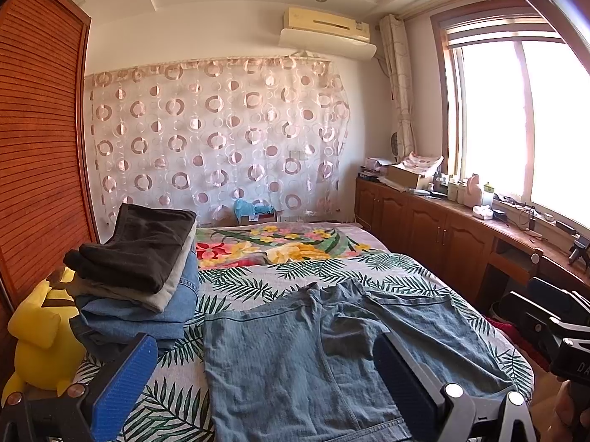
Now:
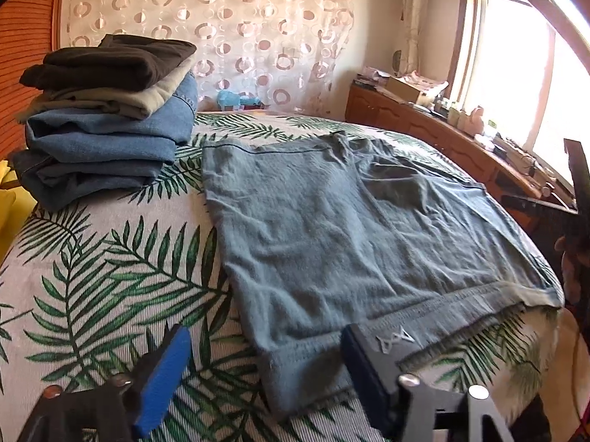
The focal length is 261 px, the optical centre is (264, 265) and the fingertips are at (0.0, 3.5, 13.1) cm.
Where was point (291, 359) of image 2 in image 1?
out of view
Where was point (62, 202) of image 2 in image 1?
[109, 358]
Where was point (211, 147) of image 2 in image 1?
[210, 321]
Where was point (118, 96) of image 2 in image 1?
[139, 297]
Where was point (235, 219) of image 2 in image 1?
[220, 387]
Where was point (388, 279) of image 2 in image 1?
[314, 423]
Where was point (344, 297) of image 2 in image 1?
[276, 437]
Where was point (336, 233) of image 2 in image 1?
[283, 395]
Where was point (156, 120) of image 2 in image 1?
[168, 311]
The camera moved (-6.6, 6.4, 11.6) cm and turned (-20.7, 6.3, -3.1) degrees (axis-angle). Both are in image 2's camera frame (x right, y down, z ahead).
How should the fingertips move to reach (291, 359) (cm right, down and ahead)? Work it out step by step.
Same point in image 1: out of view, so can't triangulate
Depth by eye ~ 11.1 cm
Right of the camera ~ 1.2 cm
Down from the camera ~ 4.2 cm
From the fingertips = (right, down, depth) - fingertips = (1.2, 4.2, 11.1) - (0.0, 3.5, 13.1) = (1.2, 0.7, -2.0) cm
If I closed now, would that point be between the fingertips? yes
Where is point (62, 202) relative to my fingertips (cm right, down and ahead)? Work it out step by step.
Same point in image 1: (109, 358)
Lens distortion: too large to triangulate
Depth by eye ~ 17.5 cm
Right of the camera ~ -18.0 cm
Down from the camera ~ -5.5 cm
From the fingertips = (right, down, depth) - fingertips = (-18.0, -5.5, 17.5) - (0.0, 3.5, 13.1) = (-18.0, -9.0, 4.4) cm
If I closed now, would that point be between the fingertips? no
